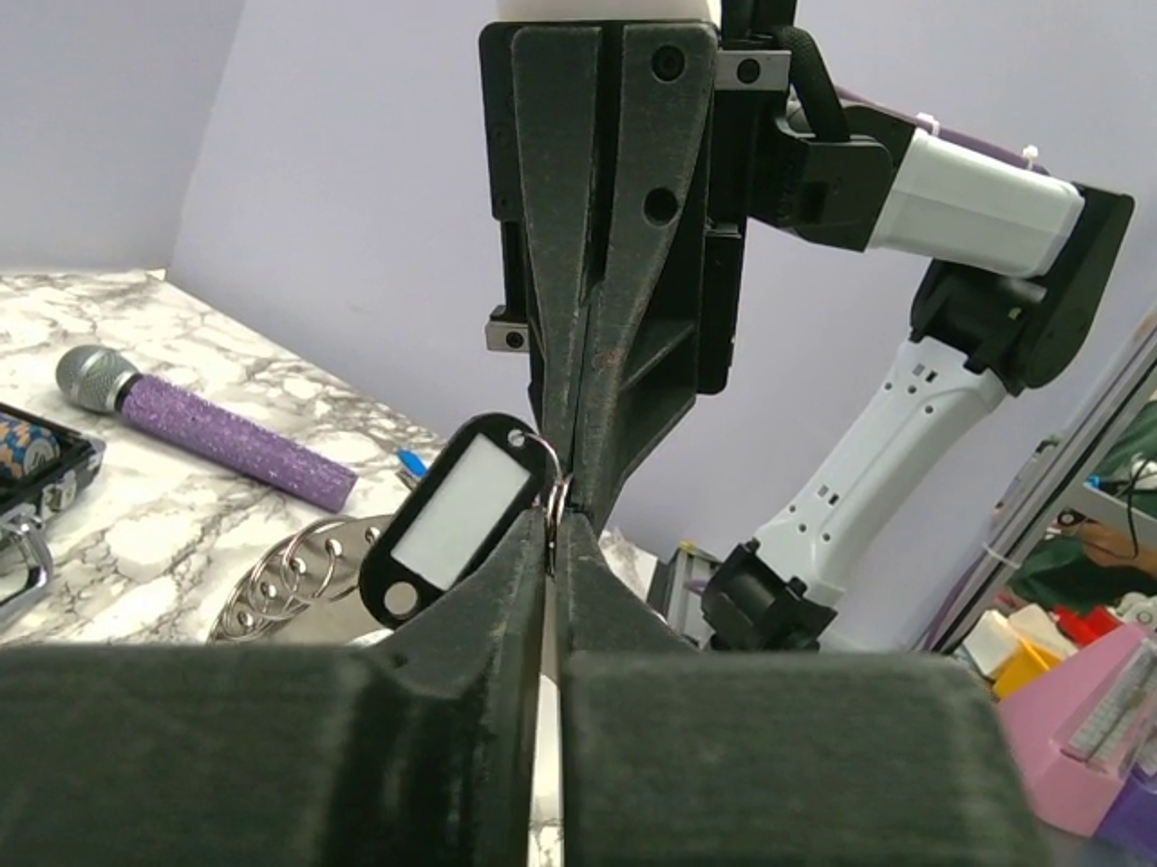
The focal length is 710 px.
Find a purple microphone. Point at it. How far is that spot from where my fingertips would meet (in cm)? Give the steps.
Where the fingertips would meet: at (553, 531), depth ≈ 14.9 cm
Purple microphone: at (98, 378), depth ≈ 53.8 cm
Ahead = object depth - fingertip depth = 53.8 - 14.9 = 38.9 cm
Right of the fingertips ≈ -36.6 cm
Down from the fingertips ≈ -6.8 cm
Straight-line distance = sqrt(ahead^2 + right^2 + down^2) = sqrt(38.9^2 + (-36.6)^2 + (-6.8)^2) = 53.8 cm
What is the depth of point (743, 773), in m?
0.031
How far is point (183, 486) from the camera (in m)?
0.527
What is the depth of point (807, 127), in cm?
28.0
